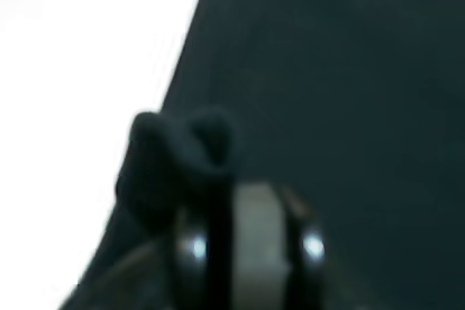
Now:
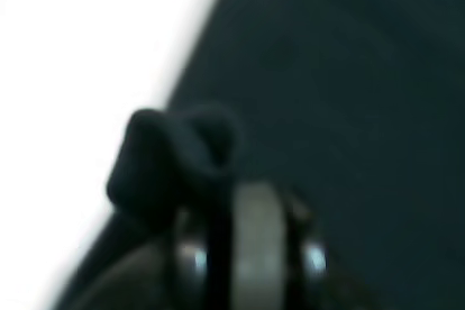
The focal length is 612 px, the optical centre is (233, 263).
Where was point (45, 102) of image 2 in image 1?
[115, 51]
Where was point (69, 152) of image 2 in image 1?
[135, 80]
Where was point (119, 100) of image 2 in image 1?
[167, 46]
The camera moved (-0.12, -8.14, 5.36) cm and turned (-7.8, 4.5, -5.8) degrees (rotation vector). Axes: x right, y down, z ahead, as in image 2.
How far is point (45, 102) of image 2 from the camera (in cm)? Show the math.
In image 1: (115, 51)
Lens distortion: small
Corrected for the turn = (115, 51) rotated by (7.8, -4.5, 5.8) degrees = (84, -67)
Disparity in y = -67 − 102 = -169 px
Pixels from centre = -67 − 263 = -330 px
Depth = (focal length × move down − pixels from centre × move ahead) ÷ disparity = (612 × (-8.14) − (-330) × 5.36) ÷ (-169) = (-4981.68 − (-1768.8)) ÷ (-169) = -3212.88 ÷ (-169) = 19.0 cm
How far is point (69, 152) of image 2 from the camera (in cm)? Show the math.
In image 1: (135, 80)
Lens distortion: small
Corrected for the turn = (135, 80) rotated by (7.8, -4.5, 5.8) degrees = (103, -31)
Disparity in y = -31 − 152 = -183 px
Pixels from centre = -31 − 263 = -294 px
Depth = (focal length × move down − pixels from centre × move ahead) ÷ disparity = (612 × (-8.14) − (-294) × 5.36) ÷ (-183) = (-4981.68 − (-1575.84)) ÷ (-183) = -3405.84 ÷ (-183) = 18.6 cm
